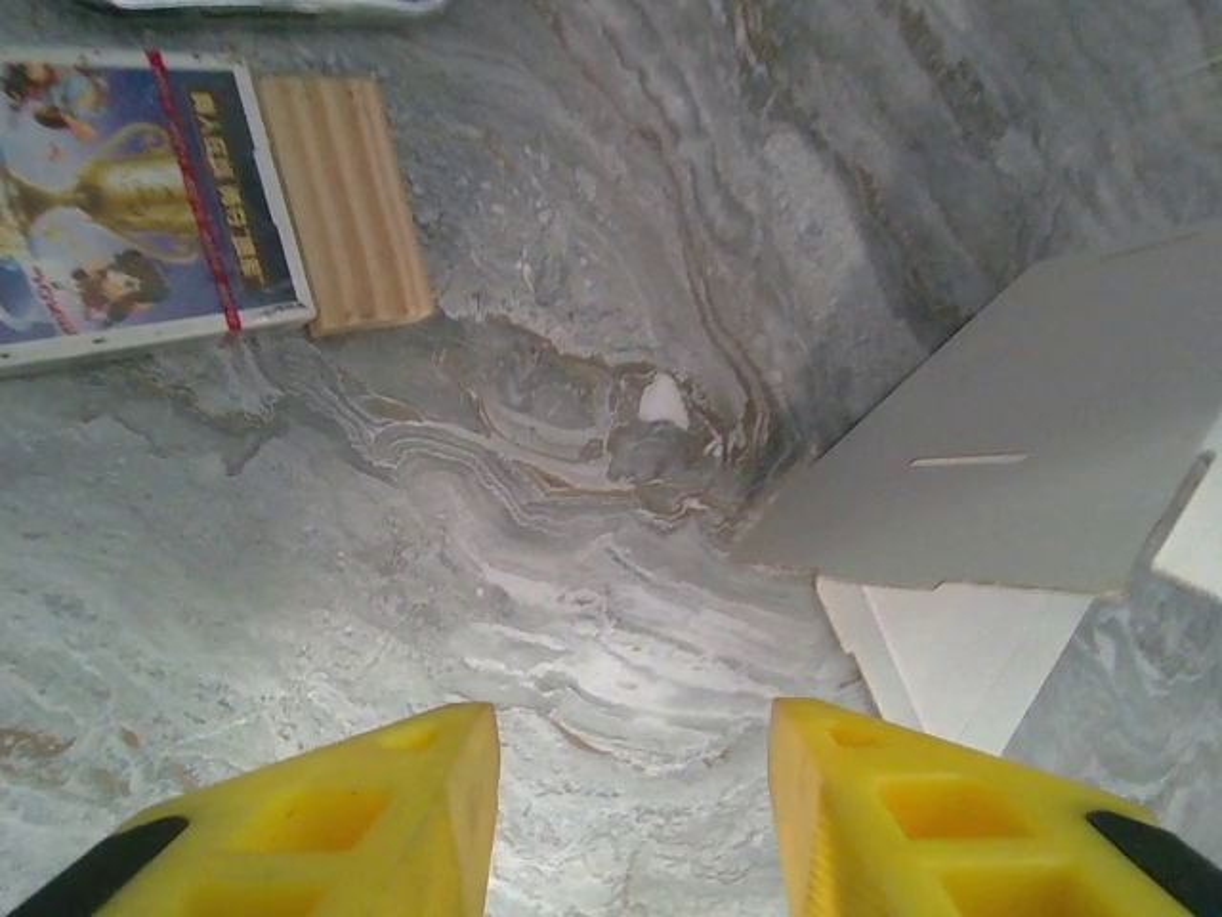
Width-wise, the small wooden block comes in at 29 millimetres.
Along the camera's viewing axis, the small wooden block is 181 millimetres out.
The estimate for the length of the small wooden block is 61 millimetres.
